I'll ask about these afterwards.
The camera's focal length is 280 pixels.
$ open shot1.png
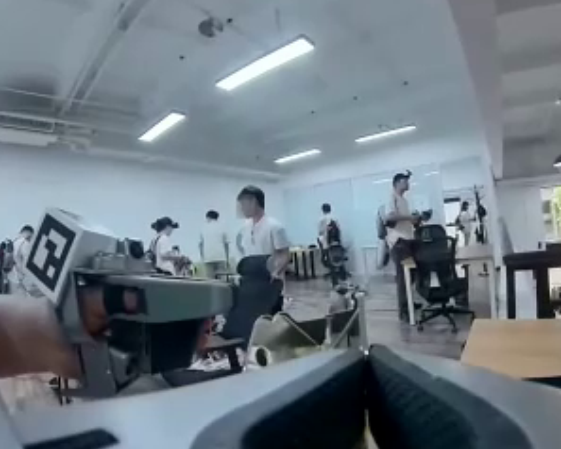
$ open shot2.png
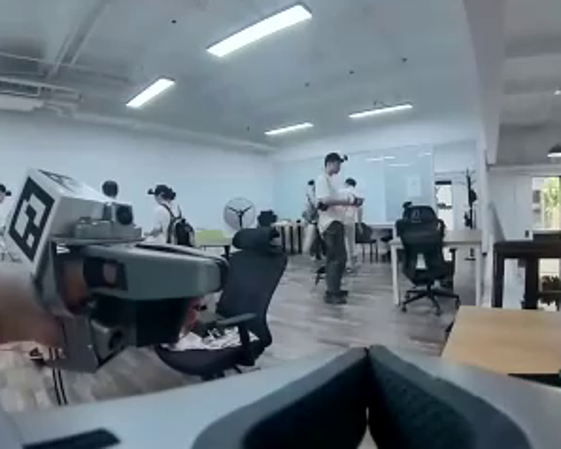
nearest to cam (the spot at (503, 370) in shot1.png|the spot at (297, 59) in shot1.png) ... the spot at (503, 370) in shot1.png
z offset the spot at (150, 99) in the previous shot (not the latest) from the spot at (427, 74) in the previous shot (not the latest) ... 0.75 metres
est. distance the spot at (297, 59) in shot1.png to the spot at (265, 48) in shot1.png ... 0.52 metres
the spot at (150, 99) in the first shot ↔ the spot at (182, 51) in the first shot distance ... 1.43 metres
